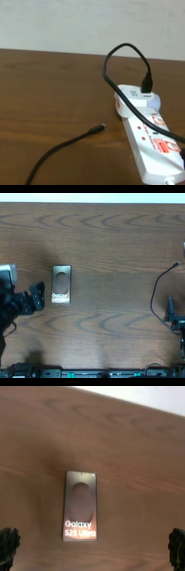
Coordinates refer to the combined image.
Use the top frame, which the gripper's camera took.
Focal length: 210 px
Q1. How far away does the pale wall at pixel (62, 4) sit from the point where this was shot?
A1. approximately 53.6 cm

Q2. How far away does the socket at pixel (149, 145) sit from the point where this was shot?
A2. approximately 30.8 cm

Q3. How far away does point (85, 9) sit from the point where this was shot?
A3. approximately 54.9 cm

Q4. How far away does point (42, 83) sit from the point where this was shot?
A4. approximately 46.1 cm

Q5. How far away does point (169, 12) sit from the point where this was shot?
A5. approximately 57.5 cm

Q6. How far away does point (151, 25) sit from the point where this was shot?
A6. approximately 59.1 cm

